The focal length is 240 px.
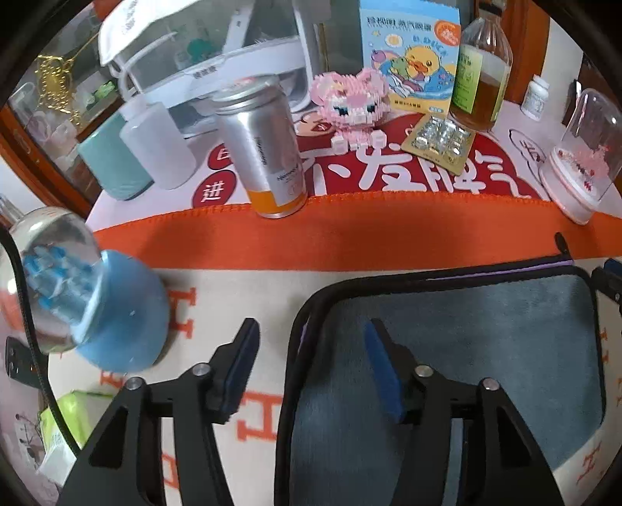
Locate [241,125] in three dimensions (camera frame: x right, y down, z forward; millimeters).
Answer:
(-43, -87, 128)

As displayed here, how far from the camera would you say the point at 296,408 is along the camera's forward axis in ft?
0.41

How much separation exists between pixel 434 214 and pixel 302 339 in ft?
0.49

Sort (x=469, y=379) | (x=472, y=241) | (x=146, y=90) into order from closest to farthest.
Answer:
(x=469, y=379) < (x=472, y=241) < (x=146, y=90)

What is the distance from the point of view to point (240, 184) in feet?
0.77

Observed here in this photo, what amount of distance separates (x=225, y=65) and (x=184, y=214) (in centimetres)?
18.7

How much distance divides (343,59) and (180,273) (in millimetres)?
426

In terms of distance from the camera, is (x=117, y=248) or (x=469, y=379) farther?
(x=117, y=248)

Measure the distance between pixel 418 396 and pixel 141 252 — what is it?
27.5 cm

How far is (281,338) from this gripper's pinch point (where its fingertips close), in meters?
0.04

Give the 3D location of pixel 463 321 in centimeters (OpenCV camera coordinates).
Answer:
(10.4, 3.9, 13.4)

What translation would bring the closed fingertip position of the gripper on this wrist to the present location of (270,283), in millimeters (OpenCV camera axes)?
(-29, -20, 48)

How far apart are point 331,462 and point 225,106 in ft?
0.74

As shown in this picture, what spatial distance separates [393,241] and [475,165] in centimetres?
15.8

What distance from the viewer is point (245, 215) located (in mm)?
213

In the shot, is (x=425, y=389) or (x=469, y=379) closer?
(x=425, y=389)

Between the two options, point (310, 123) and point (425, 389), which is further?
point (310, 123)

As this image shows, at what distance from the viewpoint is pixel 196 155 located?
0.28 meters

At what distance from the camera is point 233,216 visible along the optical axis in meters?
0.21

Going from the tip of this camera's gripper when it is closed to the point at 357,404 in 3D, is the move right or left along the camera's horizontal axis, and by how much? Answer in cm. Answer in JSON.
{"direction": "right", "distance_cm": 2.9}

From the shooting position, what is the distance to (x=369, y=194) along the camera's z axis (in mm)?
203

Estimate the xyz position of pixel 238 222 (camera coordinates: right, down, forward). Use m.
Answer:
(-0.064, -0.038, 0.211)

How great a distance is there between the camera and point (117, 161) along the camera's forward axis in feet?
0.70

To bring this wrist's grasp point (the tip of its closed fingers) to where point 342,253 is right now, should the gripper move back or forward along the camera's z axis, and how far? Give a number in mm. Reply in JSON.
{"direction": "forward", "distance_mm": 51}

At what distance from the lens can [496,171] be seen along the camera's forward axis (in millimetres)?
201

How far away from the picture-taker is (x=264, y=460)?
0.12 metres

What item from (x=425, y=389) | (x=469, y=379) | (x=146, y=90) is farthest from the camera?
(x=146, y=90)
